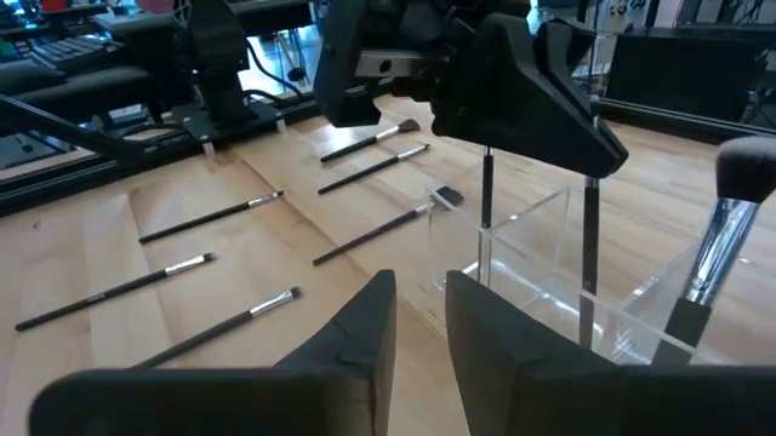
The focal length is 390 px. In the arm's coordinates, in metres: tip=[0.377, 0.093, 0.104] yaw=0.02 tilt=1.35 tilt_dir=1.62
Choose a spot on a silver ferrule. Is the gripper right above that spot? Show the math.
Silver ferrule: pixel (729, 225)
Where the gripper would land: below the picture
Error right in the picture ≈ 0.139 m
Error up in the picture ≈ 0.063 m
Picture right, in the arm's axes = (cos(yaw), sin(yaw)) = (cos(0.02), sin(0.02)) = (1.000, 0.020)
Picture up, in the arm's axes = (-sin(yaw), cos(yaw)) = (-0.020, 1.000)
Move = error right × picture right + error up × picture up = 0.139 × (1.000, 0.020) + 0.063 × (-0.020, 1.000) = (0.138, 0.066) m
New position = tip + move = (0.377, 0.093) + (0.138, 0.066) = (0.515, 0.159) m
Length of the move = √(0.138² + 0.066²) = 0.153 m
Lined up (within 0.02 m)? 0.153 ≥ 0.02, so no
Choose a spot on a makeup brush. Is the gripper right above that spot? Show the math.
Makeup brush: pixel (747, 153)
Where the gripper would land: below the picture
Error right in the picture ≈ 0.153 m
Error up in the picture ≈ 0.084 m
Picture right, in the arm's axes = (cos(yaw), sin(yaw)) = (cos(0.02), sin(0.02)) = (1.000, 0.020)
Picture up, in the arm's axes = (-sin(yaw), cos(yaw)) = (-0.020, 1.000)
Move = error right × picture right + error up × picture up = 0.153 × (1.000, 0.020) + 0.084 × (-0.020, 1.000) = (0.151, 0.087) m
New position = tip + move = (0.377, 0.093) + (0.151, 0.087) = (0.528, 0.180) m
Length of the move = √(0.151² + 0.087²) = 0.174 m
Lined up (within 0.02 m)? 0.174 ≥ 0.02, so no
